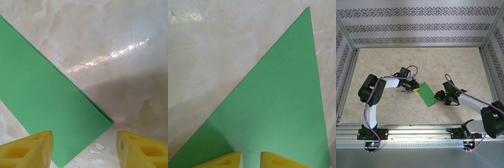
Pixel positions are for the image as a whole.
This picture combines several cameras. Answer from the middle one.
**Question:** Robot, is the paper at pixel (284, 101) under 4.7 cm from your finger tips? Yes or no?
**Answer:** yes

